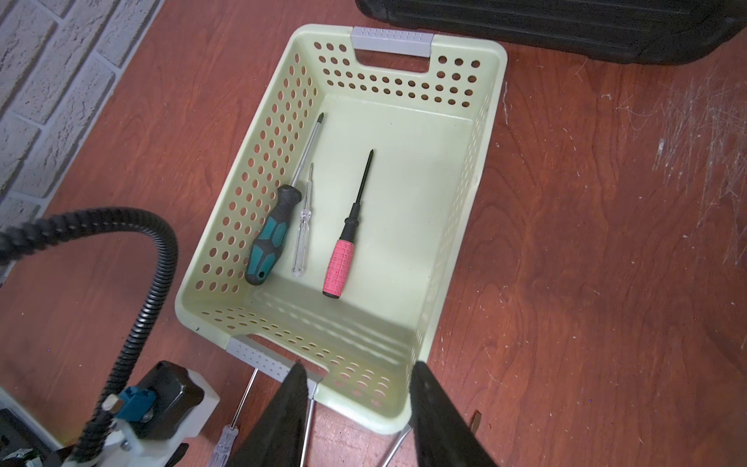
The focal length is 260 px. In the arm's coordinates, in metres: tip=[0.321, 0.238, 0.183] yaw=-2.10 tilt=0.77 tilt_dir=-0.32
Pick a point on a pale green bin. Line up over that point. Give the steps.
Pale green bin: at (421, 117)
Spot straight below the gripper: (401, 338)
Gap right in the picture ≈ 0.032 m
Gap up in the picture ≈ 0.227 m
Picture right, in the arm's axes = (cos(yaw), sin(yaw)) = (cos(-2.10), sin(-2.10)) = (-0.505, -0.863)
Picture up, in the arm's axes = (-sin(yaw), cos(yaw)) = (0.863, -0.505)
Move = gap right × picture right + gap up × picture up = 0.032 × (-0.505, -0.863) + 0.227 × (0.863, -0.505) = (0.180, -0.142) m
Target = tip + move = (0.321, 0.238) + (0.180, -0.142) = (0.501, 0.096) m
Length of the move = √(0.180² + (-0.142)²) = 0.229 m
Lined up already (within 0.02 m)? 0.229 ≥ 0.02, so no
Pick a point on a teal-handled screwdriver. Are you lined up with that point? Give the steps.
Teal-handled screwdriver: at (265, 247)
Spot straight below the gripper: (401, 338)
Gap right in the picture ≈ -0.137 m
Gap up in the picture ≈ 0.084 m
Picture right, in the arm's axes = (cos(yaw), sin(yaw)) = (cos(-2.10), sin(-2.10)) = (-0.505, -0.863)
Picture up, in the arm's axes = (-sin(yaw), cos(yaw)) = (0.863, -0.505)
Move = gap right × picture right + gap up × picture up = -0.137 × (-0.505, -0.863) + 0.084 × (0.863, -0.505) = (0.142, 0.076) m
Target = tip + move = (0.321, 0.238) + (0.142, 0.076) = (0.463, 0.314) m
Length of the move = √(0.142² + 0.076²) = 0.161 m
Lined up (within 0.02 m)? 0.161 ≥ 0.02, so no
